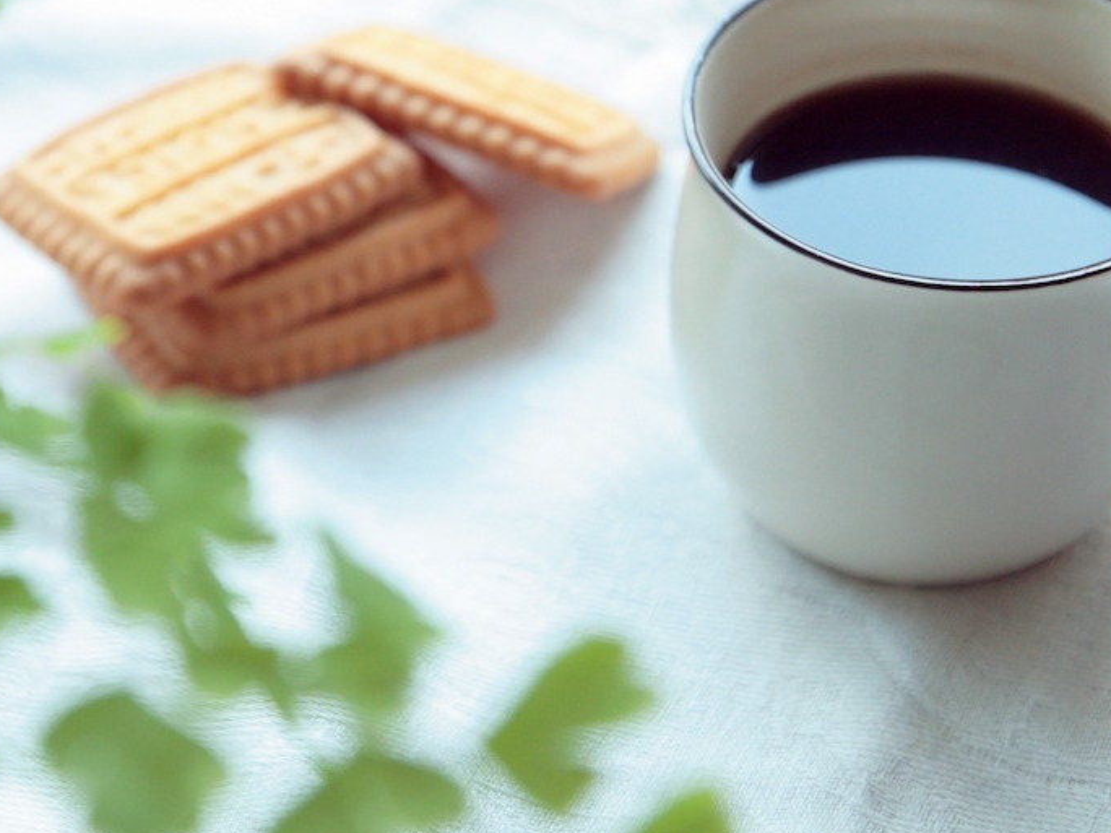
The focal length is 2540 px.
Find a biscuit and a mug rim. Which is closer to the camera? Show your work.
Biscuit: pixel (195, 187), depth ≈ 42.3 cm
Mug rim: pixel (973, 281), depth ≈ 33.2 cm
Comparison: 33.2 < 42.3
Closer to the camera: mug rim
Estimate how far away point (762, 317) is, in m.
0.35
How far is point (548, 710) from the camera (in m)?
0.24
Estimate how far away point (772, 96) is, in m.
0.39
